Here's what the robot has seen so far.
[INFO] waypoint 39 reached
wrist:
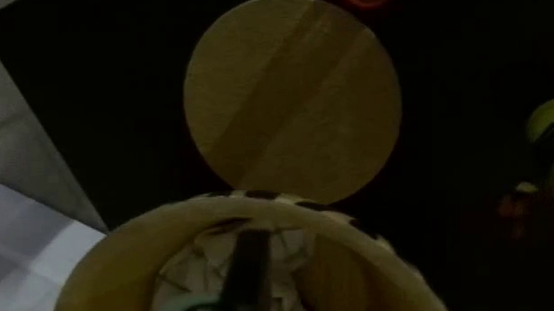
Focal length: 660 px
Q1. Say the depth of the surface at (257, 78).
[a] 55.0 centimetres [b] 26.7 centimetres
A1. a

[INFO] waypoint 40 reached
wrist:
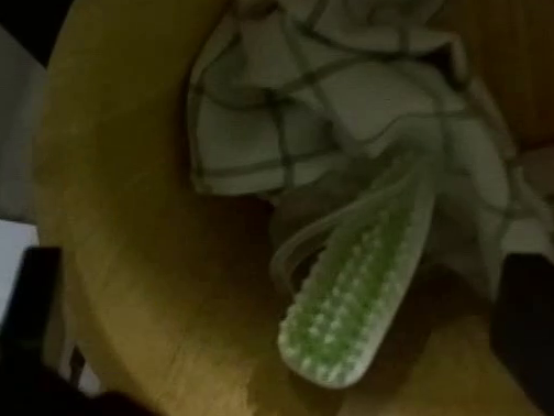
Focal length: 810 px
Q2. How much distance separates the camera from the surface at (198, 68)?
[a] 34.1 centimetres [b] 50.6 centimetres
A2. a

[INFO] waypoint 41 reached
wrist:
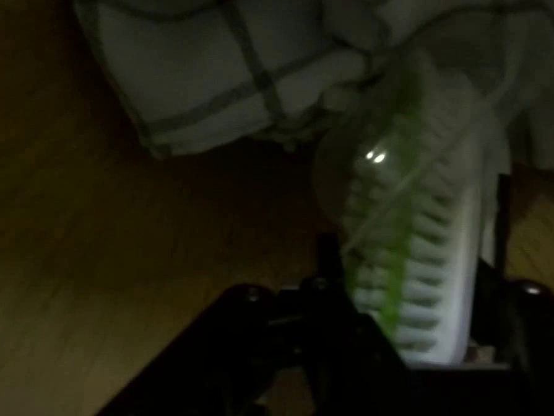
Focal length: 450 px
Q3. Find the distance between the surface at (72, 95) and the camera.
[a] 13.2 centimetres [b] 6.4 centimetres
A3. a

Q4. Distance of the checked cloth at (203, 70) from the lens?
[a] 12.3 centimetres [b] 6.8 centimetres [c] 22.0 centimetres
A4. a

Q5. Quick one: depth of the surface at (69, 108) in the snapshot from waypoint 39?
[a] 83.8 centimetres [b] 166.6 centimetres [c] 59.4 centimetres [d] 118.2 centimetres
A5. c

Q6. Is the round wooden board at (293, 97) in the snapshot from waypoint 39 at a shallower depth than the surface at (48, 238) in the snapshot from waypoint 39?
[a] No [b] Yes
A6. b

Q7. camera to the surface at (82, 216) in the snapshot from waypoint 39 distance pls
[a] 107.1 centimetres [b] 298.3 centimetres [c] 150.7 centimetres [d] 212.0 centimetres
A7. c

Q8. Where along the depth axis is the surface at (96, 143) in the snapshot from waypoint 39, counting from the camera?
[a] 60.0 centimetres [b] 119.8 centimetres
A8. a

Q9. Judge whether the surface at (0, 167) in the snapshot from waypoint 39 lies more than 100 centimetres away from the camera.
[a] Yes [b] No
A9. a

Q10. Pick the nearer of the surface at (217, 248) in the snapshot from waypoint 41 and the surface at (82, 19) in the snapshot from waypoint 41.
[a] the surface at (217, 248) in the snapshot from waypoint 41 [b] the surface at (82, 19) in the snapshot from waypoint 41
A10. b

